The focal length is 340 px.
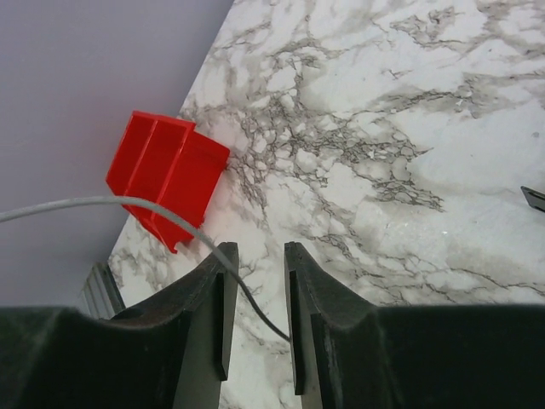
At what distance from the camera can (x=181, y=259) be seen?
1.671 ft

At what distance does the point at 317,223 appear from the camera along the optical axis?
352 millimetres

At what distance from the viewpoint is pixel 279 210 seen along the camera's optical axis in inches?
15.57

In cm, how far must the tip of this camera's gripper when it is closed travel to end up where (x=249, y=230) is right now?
27.5

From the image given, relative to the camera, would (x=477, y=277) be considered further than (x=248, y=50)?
No

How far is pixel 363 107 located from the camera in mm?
354

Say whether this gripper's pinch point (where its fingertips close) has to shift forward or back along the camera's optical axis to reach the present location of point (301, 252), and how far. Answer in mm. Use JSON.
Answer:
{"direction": "back", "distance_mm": 23}

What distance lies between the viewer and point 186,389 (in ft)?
0.225

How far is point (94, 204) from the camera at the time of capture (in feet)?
2.242

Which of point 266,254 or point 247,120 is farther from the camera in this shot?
point 247,120

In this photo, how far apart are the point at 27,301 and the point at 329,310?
0.833 meters

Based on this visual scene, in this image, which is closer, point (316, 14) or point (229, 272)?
point (229, 272)

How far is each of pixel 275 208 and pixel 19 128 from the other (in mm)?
491

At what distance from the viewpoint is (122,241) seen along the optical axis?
26.81 inches

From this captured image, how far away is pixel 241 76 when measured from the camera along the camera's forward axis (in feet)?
1.782

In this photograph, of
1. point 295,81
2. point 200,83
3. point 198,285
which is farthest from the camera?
point 200,83

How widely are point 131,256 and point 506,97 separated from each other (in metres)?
0.613

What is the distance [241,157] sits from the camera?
18.86 inches

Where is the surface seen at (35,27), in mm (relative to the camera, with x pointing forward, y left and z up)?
(532, 385, 287)

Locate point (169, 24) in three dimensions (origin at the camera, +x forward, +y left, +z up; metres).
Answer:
(0.637, 0.202, 0.350)

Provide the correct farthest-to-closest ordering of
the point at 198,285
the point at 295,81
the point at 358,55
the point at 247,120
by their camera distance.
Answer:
the point at 247,120 > the point at 295,81 > the point at 358,55 > the point at 198,285

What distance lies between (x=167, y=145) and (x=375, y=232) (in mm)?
371

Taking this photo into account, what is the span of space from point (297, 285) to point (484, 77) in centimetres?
28.0

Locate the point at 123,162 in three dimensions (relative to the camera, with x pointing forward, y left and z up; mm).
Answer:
(612, 279, 81)

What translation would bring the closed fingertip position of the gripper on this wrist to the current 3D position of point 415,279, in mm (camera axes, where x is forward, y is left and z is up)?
(119, -119, -40)

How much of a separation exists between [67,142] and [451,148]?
2.090 feet

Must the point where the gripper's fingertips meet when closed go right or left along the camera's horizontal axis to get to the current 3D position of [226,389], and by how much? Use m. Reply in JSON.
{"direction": "left", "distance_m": 0.048}
